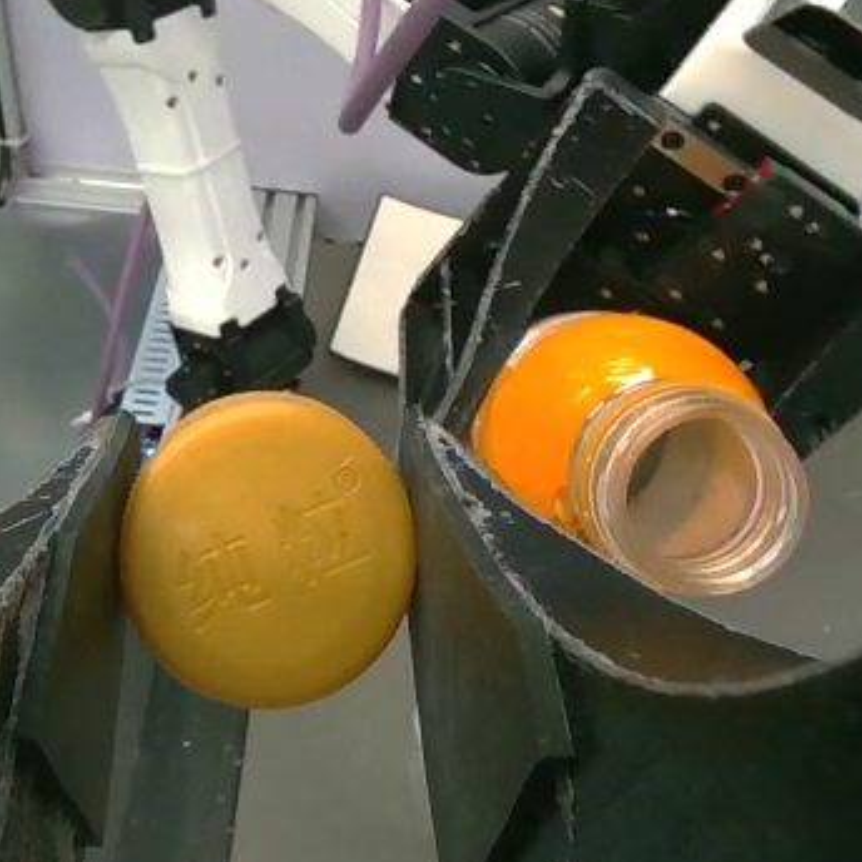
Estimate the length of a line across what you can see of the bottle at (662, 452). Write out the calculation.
Physical size ≈ 6.9 cm
Edge pixels: (511, 358), (798, 537)
Size in the image = √((798 - 511)² + (537 - 358)²) = 338 px
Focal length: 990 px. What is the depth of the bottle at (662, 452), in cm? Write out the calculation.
Depth = focal length · physical size / size in the image = 990 · 6.9 / 338 = 20.2 cm
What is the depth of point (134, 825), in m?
0.541
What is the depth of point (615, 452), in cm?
19.3
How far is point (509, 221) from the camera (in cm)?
26.7
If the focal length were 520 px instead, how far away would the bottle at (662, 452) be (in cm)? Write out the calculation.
Depth = focal length · physical size / size in the image = 520 · 6.9 / 338 = 10.6 cm
